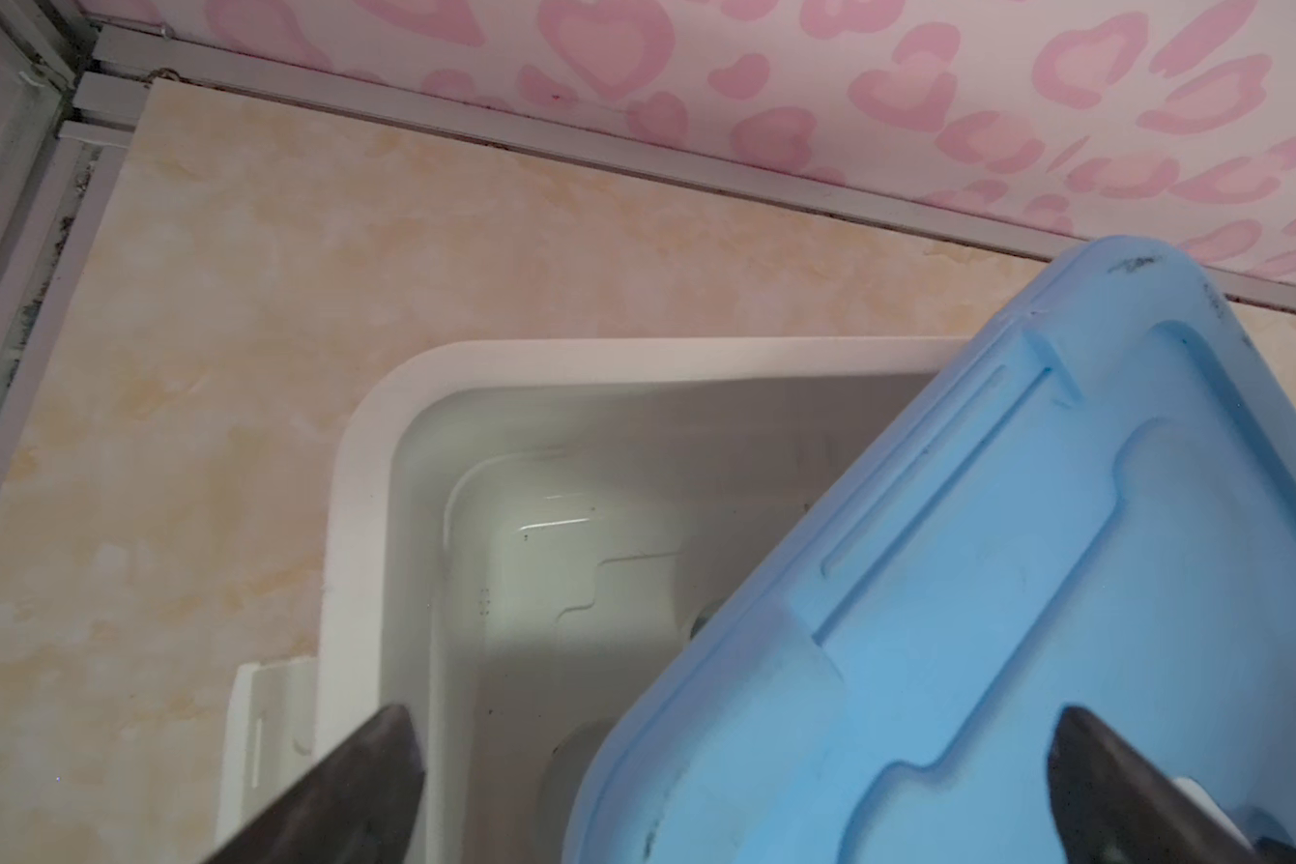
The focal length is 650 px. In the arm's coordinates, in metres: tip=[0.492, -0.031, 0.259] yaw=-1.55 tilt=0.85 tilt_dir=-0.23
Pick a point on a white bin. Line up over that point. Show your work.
White bin: at (361, 497)
Going straight down, the gripper lands at: (678, 720)
Gap right in the image ≈ -0.070 m
Gap up in the image ≈ 0.043 m
Image right, in the arm's axes = (cos(yaw), sin(yaw)) = (cos(-1.55), sin(-1.55)) = (0.021, -1.000)
Image up, in the arm's axes = (-sin(yaw), cos(yaw)) = (1.000, 0.021)
Move = gap right × image right + gap up × image up = -0.070 × (0.021, -1.000) + 0.043 × (1.000, 0.021) = (0.042, 0.071) m
Goal = tip + move = (0.492, -0.031) + (0.042, 0.071) = (0.534, 0.040) m
Length of the move = √(0.042² + 0.071²) = 0.082 m
Lined up before the move (within 0.02 m)? 0.082 ≥ 0.02, so no
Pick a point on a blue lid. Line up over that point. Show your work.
Blue lid: at (1130, 647)
Going straight down, the gripper lands at: (678, 720)
Gap right in the image ≈ 0.119 m
Gap up in the image ≈ 0.010 m
Image right, in the arm's axes = (cos(yaw), sin(yaw)) = (cos(-1.55), sin(-1.55)) = (0.021, -1.000)
Image up, in the arm's axes = (-sin(yaw), cos(yaw)) = (1.000, 0.021)
Move = gap right × image right + gap up × image up = 0.119 × (0.021, -1.000) + 0.010 × (1.000, 0.021) = (0.012, -0.119) m
Goal = tip + move = (0.492, -0.031) + (0.012, -0.119) = (0.504, -0.150) m
Length of the move = √(0.012² + (-0.119)²) = 0.120 m
Lined up before the move (within 0.02 m)? 0.120 ≥ 0.02, so no
